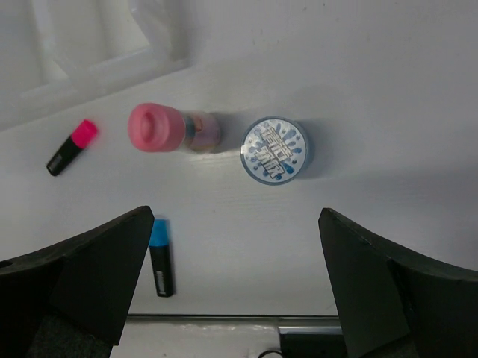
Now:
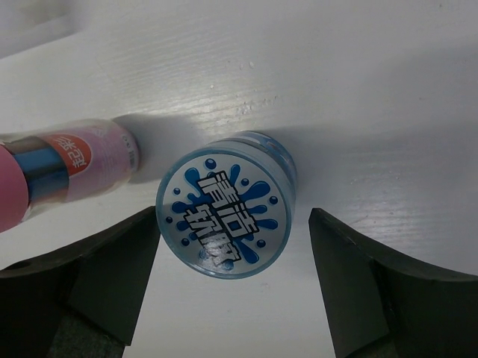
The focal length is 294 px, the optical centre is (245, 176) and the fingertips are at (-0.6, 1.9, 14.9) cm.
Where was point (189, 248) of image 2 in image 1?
[258, 171]
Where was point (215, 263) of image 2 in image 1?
[272, 177]
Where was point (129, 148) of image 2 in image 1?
[217, 128]
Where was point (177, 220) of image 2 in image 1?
[251, 156]
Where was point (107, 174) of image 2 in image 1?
[207, 139]
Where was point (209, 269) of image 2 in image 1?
[268, 181]
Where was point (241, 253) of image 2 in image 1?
[285, 169]
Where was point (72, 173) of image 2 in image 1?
[196, 131]
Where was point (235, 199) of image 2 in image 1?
[279, 141]
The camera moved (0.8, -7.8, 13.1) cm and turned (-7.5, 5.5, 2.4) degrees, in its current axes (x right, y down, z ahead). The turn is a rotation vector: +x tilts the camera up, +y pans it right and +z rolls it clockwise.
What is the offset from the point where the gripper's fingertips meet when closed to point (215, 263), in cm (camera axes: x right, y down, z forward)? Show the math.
Match in image 1: (272, 177)
Lens distortion: small
Corrected for the turn = (272, 177) rotated by (7.5, -5.5, -2.4) degrees = (243, 138)
Disparity in y = 138 - 263 = -125 px
Pixels from centre = 138 - 176 = -38 px
Depth = (focal length · move down - pixels from centre · move ahead) / disparity = (294 · (-7.8) - (-38) · 13.1) / (-125) = (-2293.2 - (-497.8)) / (-125) = -1795.4 / (-125) = 14.4 cm
Right of the camera = (x - centre x) · depth / focal length = (215 - 245) · 14.4 / 294 = -1.5 cm
Down from the camera = (y - centre y) · depth / focal length = (263 - 176) · 14.4 / 294 = 4.3 cm
Offset = (right, down, depth) - fingertips = (-1.5, 4.3, 14.4) - (-0.6, 1.9, 14.9) = (-0.9, 2.4, -0.5) cm
Would the fingertips close on that exact spot? maybe
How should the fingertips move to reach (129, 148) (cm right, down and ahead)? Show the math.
Match in image 1: (217, 128)
Lens distortion: small
Corrected for the turn = (217, 128) rotated by (7.5, -5.5, -2.4) degrees = (184, 88)
Disparity in y = 88 - 148 = -60 px
Pixels from centre = 88 - 176 = -88 px
Depth = (focal length · move down - pixels from centre · move ahead) / disparity = (294 · (-7.8) - (-88) · 13.1) / (-60) = (-2293.2 - (-1152.8)) / (-60) = -1140.4 / (-60) = 19.0 cm
Right of the camera = (x - centre x) · depth / focal length = (129 - 245) · 19.0 / 294 = -7.5 cm
Down from the camera = (y - centre y) · depth / focal length = (148 - 176) · 19.0 / 294 = -1.8 cm
Offset = (right, down, depth) - fingertips = (-7.5, -1.8, 19.0) - (-0.6, 1.9, 14.9) = (-6.9, -3.7, 4.1) cm
Would the fingertips close on that exact spot? no
